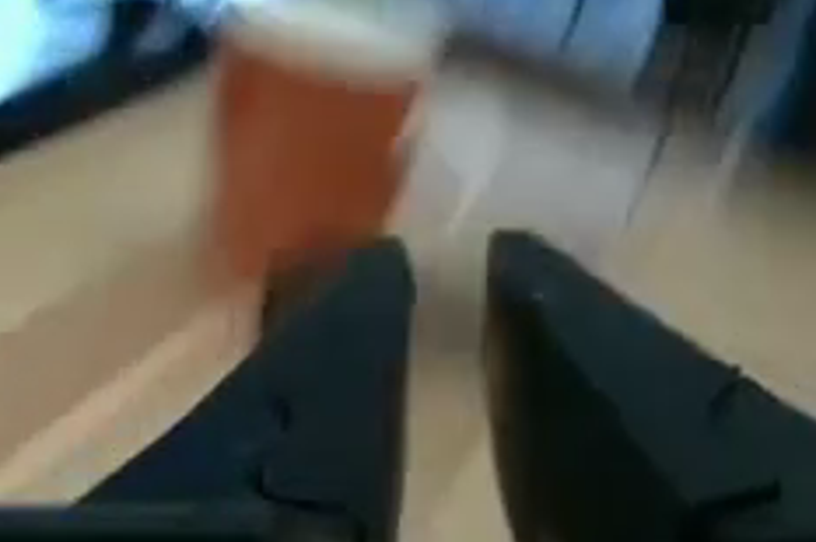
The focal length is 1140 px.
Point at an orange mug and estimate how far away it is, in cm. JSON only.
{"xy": [330, 54], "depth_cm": 43.2}
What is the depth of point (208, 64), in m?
0.73
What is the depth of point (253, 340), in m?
0.46
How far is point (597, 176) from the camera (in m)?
0.68
